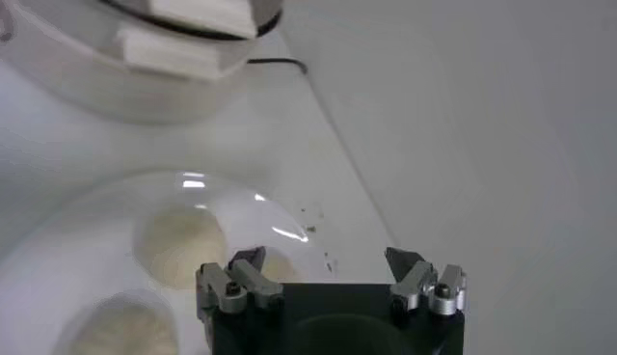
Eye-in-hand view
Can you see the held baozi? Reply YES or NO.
NO
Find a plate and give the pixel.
[57, 241]
